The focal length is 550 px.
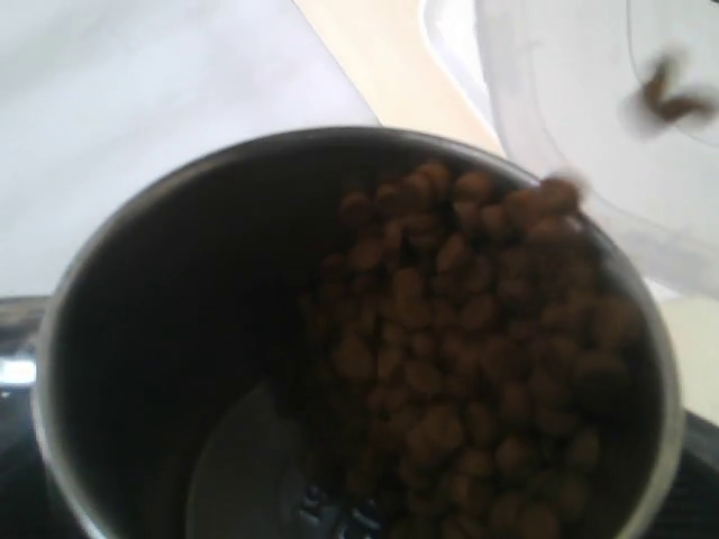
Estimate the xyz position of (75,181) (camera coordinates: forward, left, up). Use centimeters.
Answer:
(56.0, 28.2, 6.3)

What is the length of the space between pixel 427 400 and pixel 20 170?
59.4 cm

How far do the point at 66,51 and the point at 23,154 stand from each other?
0.12 m

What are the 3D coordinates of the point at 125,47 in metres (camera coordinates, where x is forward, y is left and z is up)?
(0.601, 0.250, 0.211)

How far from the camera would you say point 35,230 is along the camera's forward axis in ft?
1.79

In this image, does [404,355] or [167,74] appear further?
[167,74]

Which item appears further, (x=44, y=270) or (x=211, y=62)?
(x=211, y=62)

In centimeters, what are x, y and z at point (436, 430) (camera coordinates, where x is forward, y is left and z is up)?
(7.7, -1.1, -2.6)

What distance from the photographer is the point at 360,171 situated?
0.10 meters

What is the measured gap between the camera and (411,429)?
0.255 ft

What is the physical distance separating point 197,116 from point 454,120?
0.930 ft

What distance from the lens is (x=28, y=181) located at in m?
0.56

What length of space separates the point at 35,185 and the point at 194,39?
226mm

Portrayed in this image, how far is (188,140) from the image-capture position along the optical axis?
1.907 ft

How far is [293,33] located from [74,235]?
31.8 cm

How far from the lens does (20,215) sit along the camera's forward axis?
0.55 meters

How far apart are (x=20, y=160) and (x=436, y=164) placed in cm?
58.5

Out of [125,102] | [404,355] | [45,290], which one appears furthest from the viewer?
[125,102]

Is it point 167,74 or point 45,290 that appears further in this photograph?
point 167,74

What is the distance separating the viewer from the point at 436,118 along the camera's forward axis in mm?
485

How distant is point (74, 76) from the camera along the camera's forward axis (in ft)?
1.92

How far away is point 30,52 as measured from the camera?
1.929 ft

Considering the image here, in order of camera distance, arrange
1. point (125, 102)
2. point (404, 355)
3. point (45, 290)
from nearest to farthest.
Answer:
point (404, 355), point (45, 290), point (125, 102)
